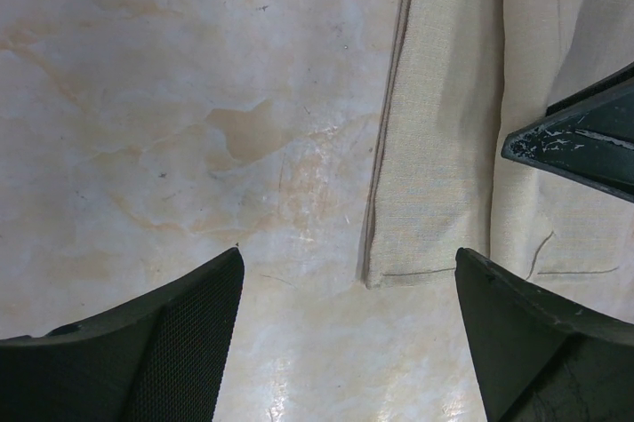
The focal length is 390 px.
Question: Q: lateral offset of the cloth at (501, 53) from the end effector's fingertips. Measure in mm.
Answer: 97 right

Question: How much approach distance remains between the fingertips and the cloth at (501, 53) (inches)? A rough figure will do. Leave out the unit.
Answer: 6

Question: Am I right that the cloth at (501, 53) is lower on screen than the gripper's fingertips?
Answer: no

